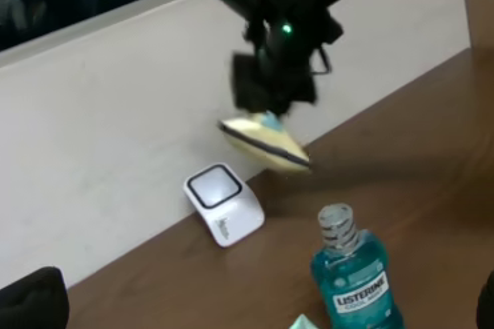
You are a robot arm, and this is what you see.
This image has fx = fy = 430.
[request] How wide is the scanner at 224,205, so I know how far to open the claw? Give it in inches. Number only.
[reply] 3.5
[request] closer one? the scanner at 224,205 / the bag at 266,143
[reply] bag
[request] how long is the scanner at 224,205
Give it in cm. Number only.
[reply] 13.5
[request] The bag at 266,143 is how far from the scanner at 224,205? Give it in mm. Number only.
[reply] 194
